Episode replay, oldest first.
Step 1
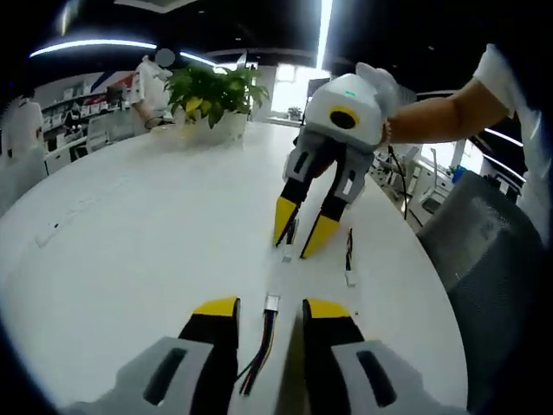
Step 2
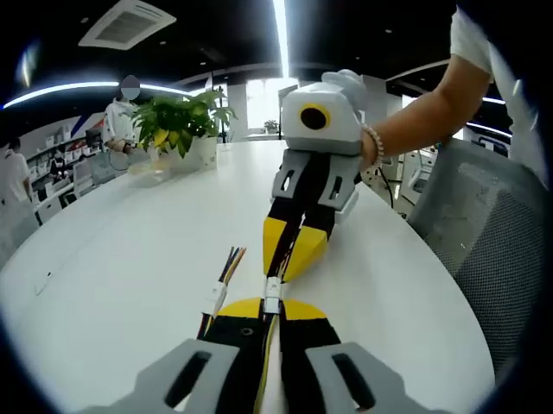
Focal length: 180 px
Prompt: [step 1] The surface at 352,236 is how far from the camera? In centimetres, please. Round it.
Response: 23 cm.

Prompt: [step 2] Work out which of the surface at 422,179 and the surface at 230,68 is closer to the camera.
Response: That's the surface at 422,179.

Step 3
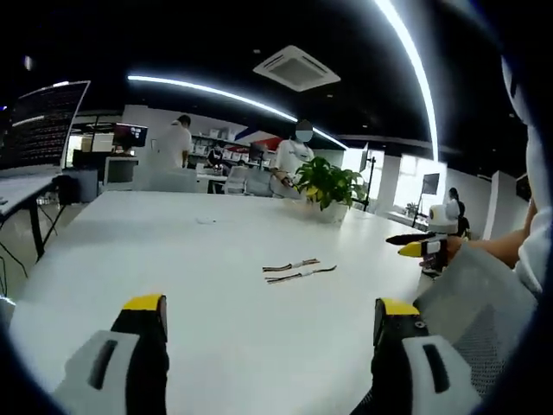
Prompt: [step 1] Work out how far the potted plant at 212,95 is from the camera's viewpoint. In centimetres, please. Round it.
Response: Its depth is about 48 cm.

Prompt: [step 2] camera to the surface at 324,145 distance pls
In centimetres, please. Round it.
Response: 16 cm, roughly.

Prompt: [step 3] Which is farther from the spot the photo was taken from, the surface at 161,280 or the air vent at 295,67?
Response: The air vent at 295,67 is farther.

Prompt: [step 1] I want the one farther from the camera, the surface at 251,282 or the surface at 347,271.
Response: The surface at 347,271, by depth.

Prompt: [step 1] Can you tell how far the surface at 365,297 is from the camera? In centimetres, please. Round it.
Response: I'd estimate 14 cm.

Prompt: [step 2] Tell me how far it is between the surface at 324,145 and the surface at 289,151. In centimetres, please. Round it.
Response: Approximately 4 cm.

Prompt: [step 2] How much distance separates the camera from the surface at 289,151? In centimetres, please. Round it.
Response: Roughly 19 cm.

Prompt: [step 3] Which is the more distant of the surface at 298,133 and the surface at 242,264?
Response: It's the surface at 298,133.

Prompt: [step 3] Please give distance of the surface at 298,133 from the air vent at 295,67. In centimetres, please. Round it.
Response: Approximately 139 cm.

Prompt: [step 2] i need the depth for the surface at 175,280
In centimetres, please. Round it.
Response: Close to 16 cm.

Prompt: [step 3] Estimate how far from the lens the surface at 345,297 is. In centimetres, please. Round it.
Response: Roughly 29 cm.

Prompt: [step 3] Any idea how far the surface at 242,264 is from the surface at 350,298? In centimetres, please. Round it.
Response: My estimate is 22 cm.

